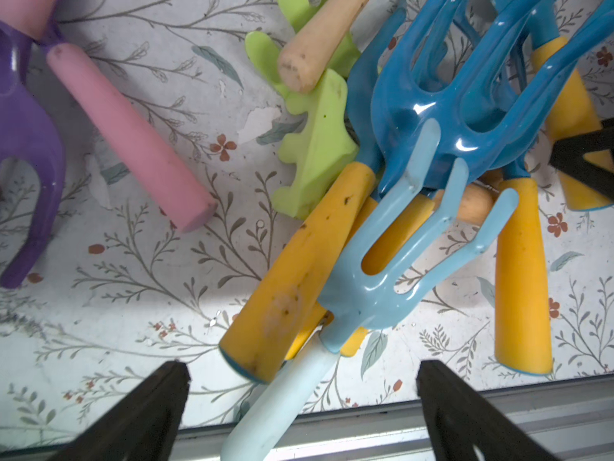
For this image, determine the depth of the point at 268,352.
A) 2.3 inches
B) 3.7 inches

B

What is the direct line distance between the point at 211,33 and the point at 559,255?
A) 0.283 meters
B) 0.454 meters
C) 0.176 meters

A

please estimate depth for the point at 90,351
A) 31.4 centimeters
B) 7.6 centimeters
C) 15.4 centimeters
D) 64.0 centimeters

C

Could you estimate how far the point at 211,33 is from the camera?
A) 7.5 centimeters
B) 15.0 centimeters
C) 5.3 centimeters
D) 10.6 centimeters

B

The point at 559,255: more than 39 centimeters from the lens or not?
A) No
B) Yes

A

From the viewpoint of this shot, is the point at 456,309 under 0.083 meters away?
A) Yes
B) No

B

